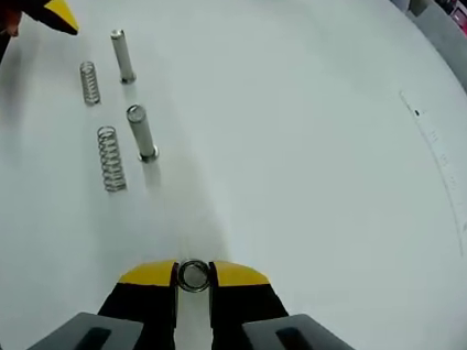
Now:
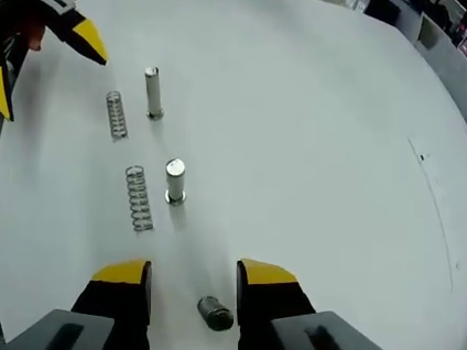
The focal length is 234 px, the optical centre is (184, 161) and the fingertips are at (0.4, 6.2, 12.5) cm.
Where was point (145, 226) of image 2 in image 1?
[117, 186]
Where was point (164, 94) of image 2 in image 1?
[137, 60]
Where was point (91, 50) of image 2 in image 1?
[63, 22]
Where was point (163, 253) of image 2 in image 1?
[136, 213]
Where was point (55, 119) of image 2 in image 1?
[34, 97]
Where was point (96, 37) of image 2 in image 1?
[67, 11]
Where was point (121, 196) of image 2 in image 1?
[94, 158]
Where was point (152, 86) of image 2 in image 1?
[120, 49]
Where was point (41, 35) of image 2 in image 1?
[18, 21]
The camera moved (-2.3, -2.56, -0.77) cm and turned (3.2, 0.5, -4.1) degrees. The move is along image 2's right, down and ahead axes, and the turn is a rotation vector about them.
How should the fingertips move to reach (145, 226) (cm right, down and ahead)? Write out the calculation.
In image 1: (117, 186)
Lens distortion: small
Without the rotation = (117, 186) rotated by (-3.2, -0.5, 4.1) degrees = (112, 194)
Shift in x = 112 − 145 = -33 px
Pixels from centre = 112 − 184 = -72 px
Depth = (focal length × move right − pixels from centre × move ahead) / shift = (234 × (-2.3) − (-72) × (-0.77)) / (-33) = (-538.2 − 55.44) / (-33) = -593.64 / (-33) = 18.0 cm
Right of the camera ≈ -3.2 cm
Down from the camera ≈ 5.2 cm
Offset = (right, down, depth) − fingertips = (-3.2, 5.2, 18.0) − (0.4, 6.2, 12.5) = (-3.6, -1.0, 5.5) cm
If I closed now, would that point be between the fingertips? no
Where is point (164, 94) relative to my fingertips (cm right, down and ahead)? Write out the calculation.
In image 1: (137, 60)
Lens distortion: too large to triangulate
Estimated depth ≈ 24.5 cm
Right of the camera ≈ -2.2 cm
Down from the camera ≈ -7.3 cm
Offset = (right, down, depth) − fingertips = (-2.2, -7.3, 24.5) − (0.4, 6.2, 12.5) = (-2.6, -13.5, 12.0) cm
If I closed now, would that point be between the fingertips? no
